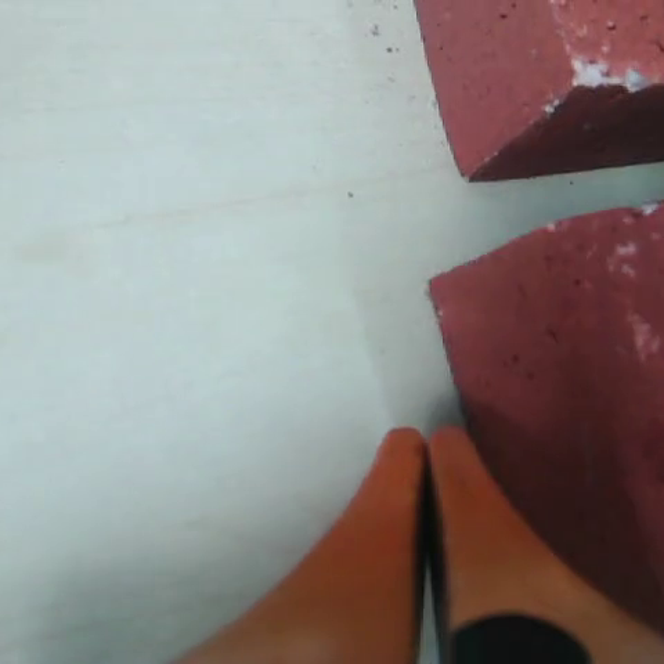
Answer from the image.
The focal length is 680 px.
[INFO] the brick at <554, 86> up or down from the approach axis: up
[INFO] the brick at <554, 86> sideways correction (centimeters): right: 2.3
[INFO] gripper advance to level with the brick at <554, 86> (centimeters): 2.8
